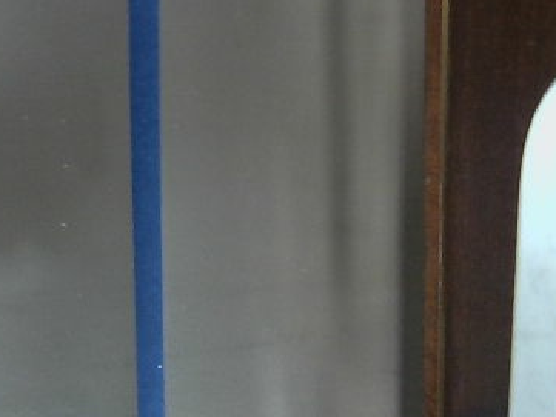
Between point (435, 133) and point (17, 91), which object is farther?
point (435, 133)

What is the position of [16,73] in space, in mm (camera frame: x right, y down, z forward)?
(-82, -42, 220)

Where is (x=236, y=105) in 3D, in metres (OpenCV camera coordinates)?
(-0.014, -0.036, 0.247)

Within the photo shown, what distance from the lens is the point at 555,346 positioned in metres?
0.135

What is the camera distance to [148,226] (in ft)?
0.805

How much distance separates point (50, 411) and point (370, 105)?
6.22 inches

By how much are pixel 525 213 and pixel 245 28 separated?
0.131 meters

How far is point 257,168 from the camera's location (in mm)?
255

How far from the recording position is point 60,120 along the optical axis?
0.746 feet

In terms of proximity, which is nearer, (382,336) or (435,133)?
(435,133)

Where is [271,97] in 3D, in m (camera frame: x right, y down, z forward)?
(-0.002, -0.039, 0.251)

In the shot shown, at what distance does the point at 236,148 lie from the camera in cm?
25.0

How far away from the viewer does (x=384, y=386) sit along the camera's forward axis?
295 mm

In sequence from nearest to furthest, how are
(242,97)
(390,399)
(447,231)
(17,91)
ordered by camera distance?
(17,91) → (242,97) → (447,231) → (390,399)

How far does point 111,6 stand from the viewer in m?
0.225

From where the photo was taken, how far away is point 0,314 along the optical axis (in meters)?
0.234

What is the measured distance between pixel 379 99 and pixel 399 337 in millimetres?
97

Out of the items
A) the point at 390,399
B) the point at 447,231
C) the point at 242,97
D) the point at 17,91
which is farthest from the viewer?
the point at 390,399

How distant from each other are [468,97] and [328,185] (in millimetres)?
59

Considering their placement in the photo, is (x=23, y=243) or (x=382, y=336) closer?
(x=23, y=243)

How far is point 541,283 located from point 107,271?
151 mm

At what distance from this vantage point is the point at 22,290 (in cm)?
23.5

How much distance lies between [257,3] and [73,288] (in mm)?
116
